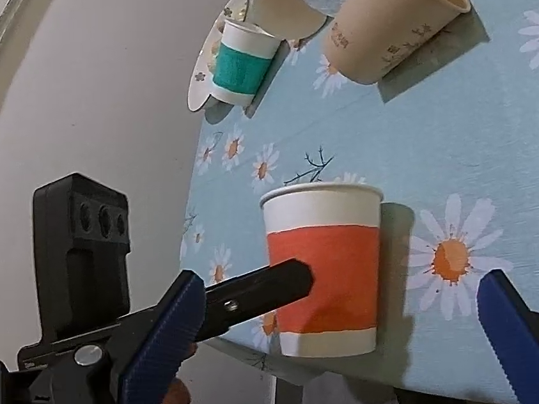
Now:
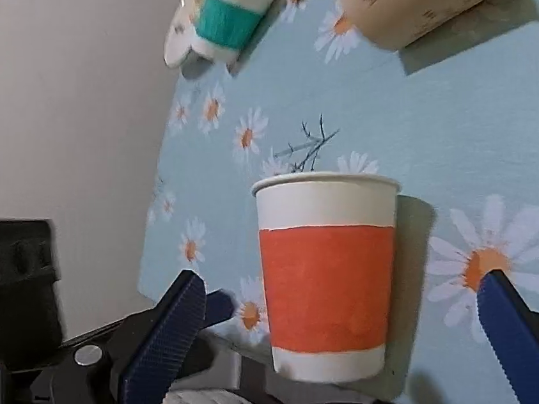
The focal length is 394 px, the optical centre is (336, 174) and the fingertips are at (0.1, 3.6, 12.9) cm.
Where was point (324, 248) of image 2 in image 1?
[320, 245]
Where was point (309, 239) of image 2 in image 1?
[307, 238]
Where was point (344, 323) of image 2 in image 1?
[339, 309]
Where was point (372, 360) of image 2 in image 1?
[365, 340]
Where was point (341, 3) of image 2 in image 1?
[322, 47]
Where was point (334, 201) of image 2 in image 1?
[326, 206]
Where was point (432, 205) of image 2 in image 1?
[411, 209]
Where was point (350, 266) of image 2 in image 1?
[341, 260]
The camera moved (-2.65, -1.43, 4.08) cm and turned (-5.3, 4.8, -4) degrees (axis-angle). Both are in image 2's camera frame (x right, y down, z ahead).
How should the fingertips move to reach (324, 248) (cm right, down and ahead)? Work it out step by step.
In image 1: (320, 245)
Lens distortion: small
With the camera's turn undone = (320, 245) rotated by (5.3, -4.8, 4) degrees = (284, 206)
Disparity in y = 206 - 248 = -42 px
Pixels from centre = 206 - 174 = 32 px
Depth = (focal length * move down - pixels from centre * move ahead) / disparity = (394 * (-1.43) - 32 * 4.08) / (-42) = (-563.42 - 130.56) / (-42) = -693.98 / (-42) = 16.5 cm
Right of the camera = (x - centre x) * depth / focal length = (324 - 336) * 16.5 / 394 = -0.5 cm
Down from the camera = (y - centre y) * depth / focal length = (248 - 174) * 16.5 / 394 = 3.1 cm
From the fingertips = (right, down, depth) - fingertips = (-0.5, 3.1, 16.5) - (0.1, 3.6, 12.9) = (-0.6, -0.5, 3.6) cm
If I closed now, would that point be between the fingertips? no
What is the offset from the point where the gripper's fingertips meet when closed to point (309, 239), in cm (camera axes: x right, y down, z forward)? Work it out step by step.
In image 1: (307, 238)
Lens distortion: small
With the camera's turn undone = (307, 238) rotated by (5.3, -4.8, 4) degrees = (271, 198)
Disparity in y = 198 - 239 = -41 px
Pixels from centre = 198 - 174 = 24 px
Depth = (focal length * move down - pixels from centre * move ahead) / disparity = (394 * (-1.43) - 24 * 4.08) / (-41) = (-563.42 - 97.92) / (-41) = -661.34 / (-41) = 16.1 cm
Right of the camera = (x - centre x) * depth / focal length = (309 - 336) * 16.1 / 394 = -1.1 cm
Down from the camera = (y - centre y) * depth / focal length = (239 - 174) * 16.1 / 394 = 2.7 cm
From the fingertips = (right, down, depth) - fingertips = (-1.1, 2.7, 16.1) - (0.1, 3.6, 12.9) = (-1.2, -0.9, 3.2) cm
If I closed now, would that point be between the fingertips? no
